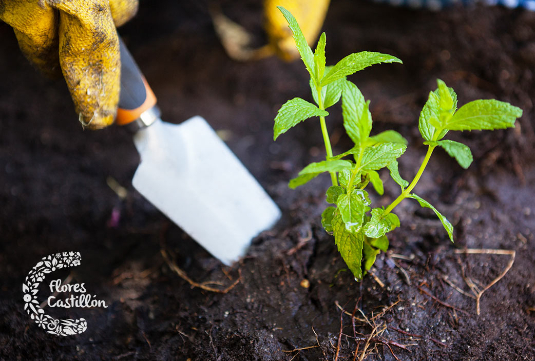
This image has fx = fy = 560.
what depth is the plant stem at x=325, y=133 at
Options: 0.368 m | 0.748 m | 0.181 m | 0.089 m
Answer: 0.368 m
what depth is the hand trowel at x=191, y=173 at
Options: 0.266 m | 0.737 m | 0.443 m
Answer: 0.443 m
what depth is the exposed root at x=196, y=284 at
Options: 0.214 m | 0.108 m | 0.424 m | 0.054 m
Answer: 0.424 m
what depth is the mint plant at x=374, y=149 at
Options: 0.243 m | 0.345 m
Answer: 0.345 m
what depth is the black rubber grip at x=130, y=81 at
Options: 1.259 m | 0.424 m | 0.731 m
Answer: 0.424 m
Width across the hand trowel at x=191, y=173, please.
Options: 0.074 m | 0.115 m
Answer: 0.074 m
